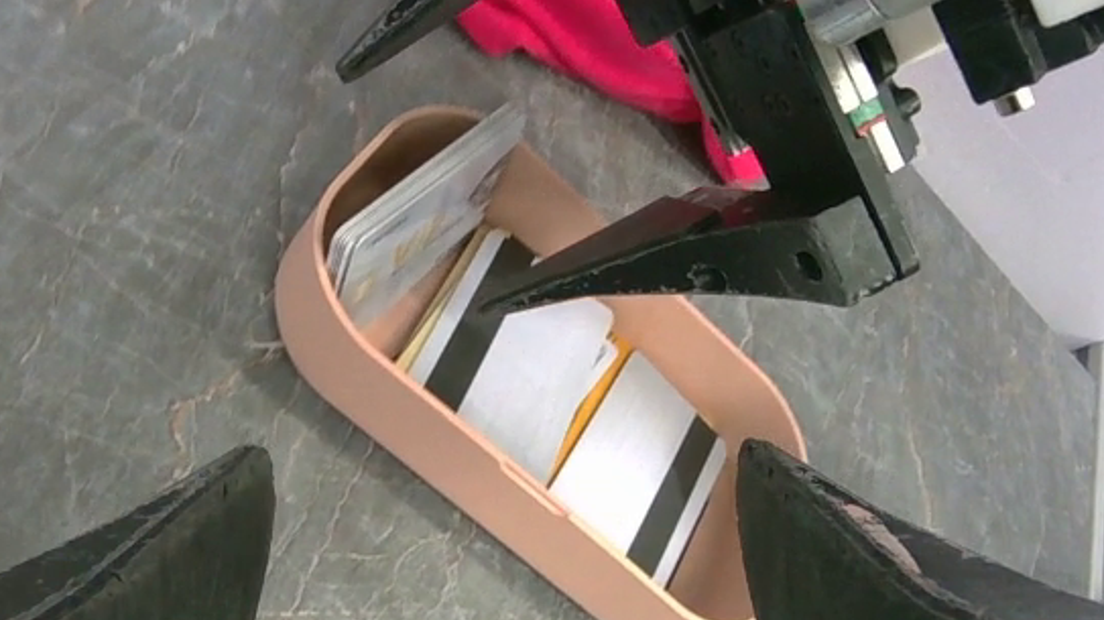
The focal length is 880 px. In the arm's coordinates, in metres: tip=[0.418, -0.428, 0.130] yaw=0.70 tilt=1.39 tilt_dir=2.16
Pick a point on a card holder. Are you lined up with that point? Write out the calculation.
Card holder: at (338, 354)
Going straight down, the gripper lands at: (281, 590)
Error right in the picture ≈ -0.002 m
Error up in the picture ≈ 0.057 m
Picture right, in the arm's axes = (cos(yaw), sin(yaw)) = (cos(0.70), sin(0.70)) = (0.765, 0.644)
Picture up, in the arm's axes = (-sin(yaw), cos(yaw)) = (-0.644, 0.765)
Move = error right × picture right + error up × picture up = -0.002 × (0.765, 0.644) + 0.057 × (-0.644, 0.765) = (-0.038, 0.042) m
Goal = tip + move = (0.418, -0.428) + (-0.038, 0.042) = (0.380, -0.386) m
Length of the move = √((-0.038)² + 0.042²) = 0.057 m
Lined up (within 0.02 m)? 0.057 ≥ 0.02, so no
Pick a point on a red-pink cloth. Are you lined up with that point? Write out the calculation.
Red-pink cloth: at (549, 15)
Going straight down, the gripper lands at: (281, 590)
Error right in the picture ≈ 0.074 m
Error up in the picture ≈ 0.233 m
Picture right, in the arm's axes = (cos(yaw), sin(yaw)) = (cos(0.70), sin(0.70)) = (0.765, 0.644)
Picture up, in the arm's axes = (-sin(yaw), cos(yaw)) = (-0.644, 0.765)
Move = error right × picture right + error up × picture up = 0.074 × (0.765, 0.644) + 0.233 × (-0.644, 0.765) = (-0.093, 0.226) m
Goal = tip + move = (0.418, -0.428) + (-0.093, 0.226) = (0.325, -0.202) m
Length of the move = √((-0.093)² + 0.226²) = 0.244 m
Lined up (within 0.02 m)? 0.244 ≥ 0.02, so no
